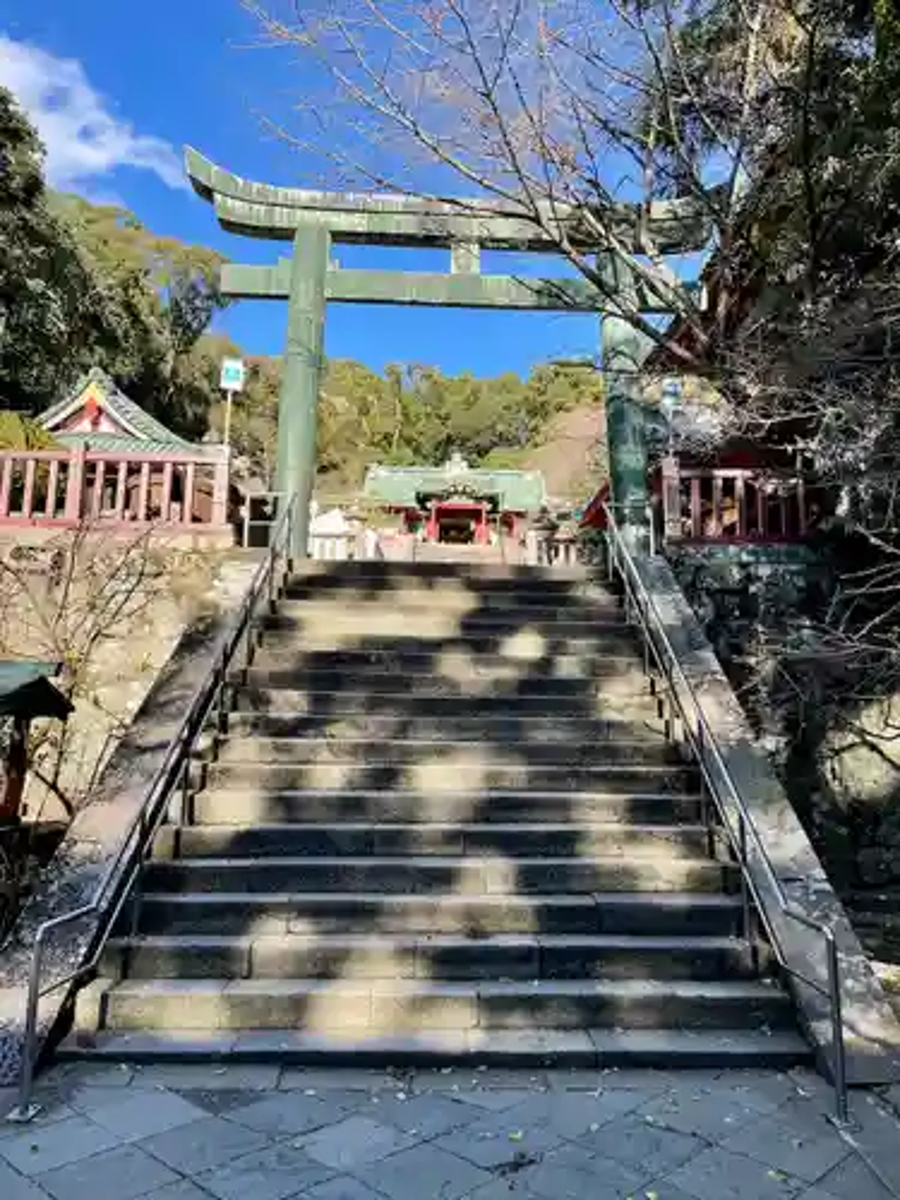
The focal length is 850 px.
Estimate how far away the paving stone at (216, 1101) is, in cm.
281.1
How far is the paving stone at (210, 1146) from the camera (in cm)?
255.3
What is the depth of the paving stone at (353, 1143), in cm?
257.0
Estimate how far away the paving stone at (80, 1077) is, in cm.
297.3
